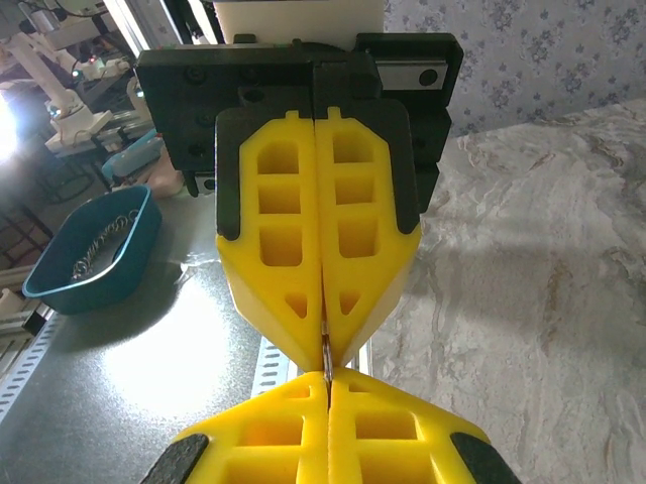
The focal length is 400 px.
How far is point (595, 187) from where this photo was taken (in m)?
0.499

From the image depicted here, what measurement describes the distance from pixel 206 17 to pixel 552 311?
39.6 centimetres

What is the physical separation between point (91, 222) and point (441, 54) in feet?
2.504

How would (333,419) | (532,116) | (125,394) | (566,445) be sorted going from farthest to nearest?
(532,116), (125,394), (566,445), (333,419)

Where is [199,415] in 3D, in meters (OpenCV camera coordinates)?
(-0.134, 0.186, 0.418)

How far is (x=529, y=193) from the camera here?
524mm

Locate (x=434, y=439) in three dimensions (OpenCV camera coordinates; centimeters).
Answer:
(1.7, 3.1, 6.2)

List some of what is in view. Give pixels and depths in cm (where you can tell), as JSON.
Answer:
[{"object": "keyring", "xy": [326, 353]}, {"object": "blue tray", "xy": [96, 252], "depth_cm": 70.1}]

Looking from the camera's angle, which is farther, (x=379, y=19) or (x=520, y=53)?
(x=520, y=53)

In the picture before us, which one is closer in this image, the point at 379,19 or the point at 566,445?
the point at 379,19

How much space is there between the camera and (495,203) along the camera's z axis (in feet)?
1.731

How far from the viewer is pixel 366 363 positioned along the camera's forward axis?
0.409 m

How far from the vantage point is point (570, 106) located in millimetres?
681

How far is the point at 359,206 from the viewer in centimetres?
9.9

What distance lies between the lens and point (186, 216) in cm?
71.8

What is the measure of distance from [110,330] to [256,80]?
54.6cm

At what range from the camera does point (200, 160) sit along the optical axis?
0.140 metres

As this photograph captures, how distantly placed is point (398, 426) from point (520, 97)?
0.741m
